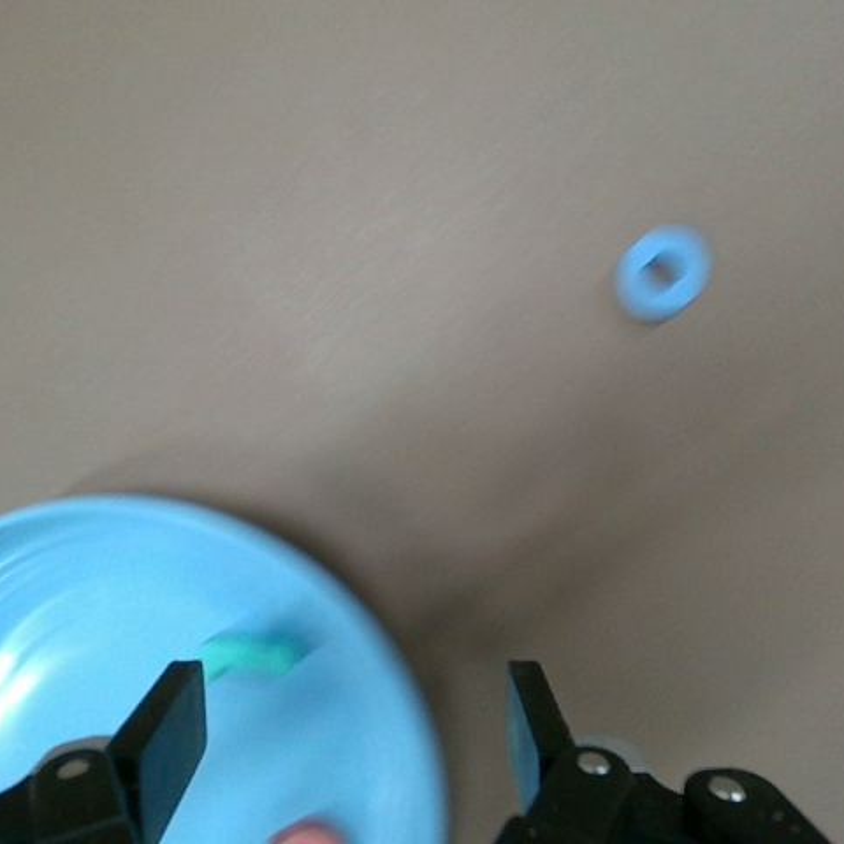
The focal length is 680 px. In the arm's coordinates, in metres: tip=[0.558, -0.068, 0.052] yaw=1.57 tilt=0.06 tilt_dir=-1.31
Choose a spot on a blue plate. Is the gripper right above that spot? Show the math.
Blue plate: at (39, 614)
Where the gripper would land: (370, 623)
Gap right in the picture ≈ -0.112 m
Gap up in the picture ≈ -0.003 m
Picture right, in the arm's axes = (cos(yaw), sin(yaw)) = (cos(1.57), sin(1.57)) = (0.001, 1.000)
Picture up, in the arm's axes = (-sin(yaw), cos(yaw)) = (-1.000, 0.001)
Move = gap right × picture right + gap up × picture up = -0.112 × (0.001, 1.000) + (-0.003) × (-1.000, 0.001) = (0.003, -0.112) m
Goal = tip + move = (0.558, -0.068) + (0.003, -0.112) = (0.561, -0.180) m
Length of the move = √(0.003² + (-0.112)²) = 0.112 m
Lined up (within 0.02 m)? 0.112 ≥ 0.02, so no
